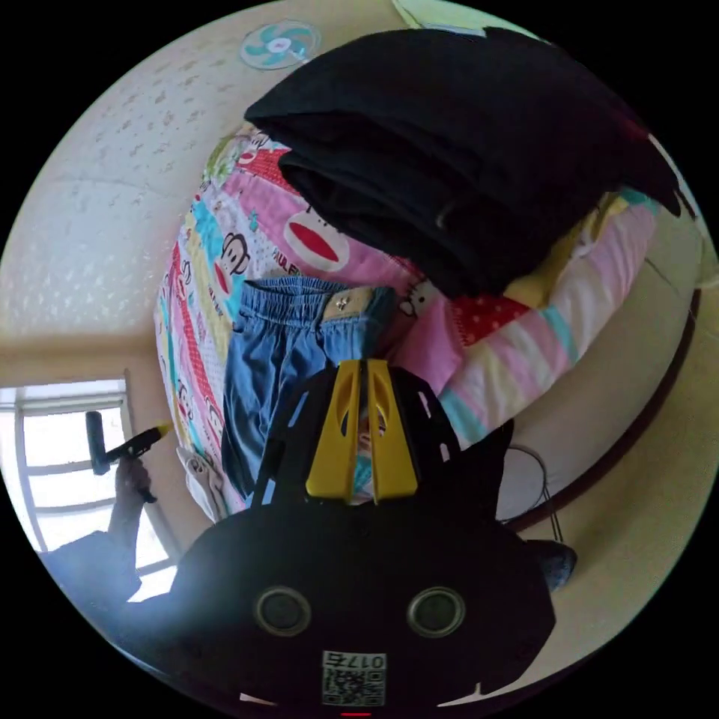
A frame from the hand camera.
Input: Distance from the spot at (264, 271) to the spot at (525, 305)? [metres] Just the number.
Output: 0.424
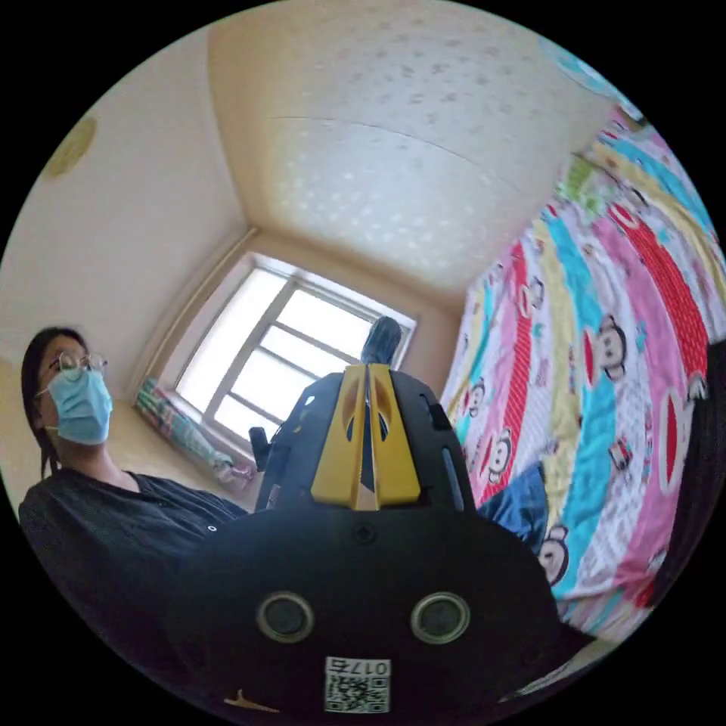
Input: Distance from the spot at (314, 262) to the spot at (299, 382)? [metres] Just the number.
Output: 1.152
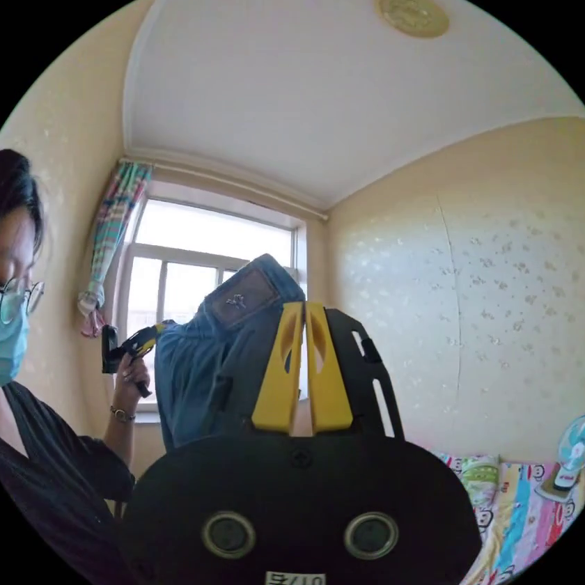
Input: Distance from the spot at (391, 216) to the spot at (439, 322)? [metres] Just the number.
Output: 0.981
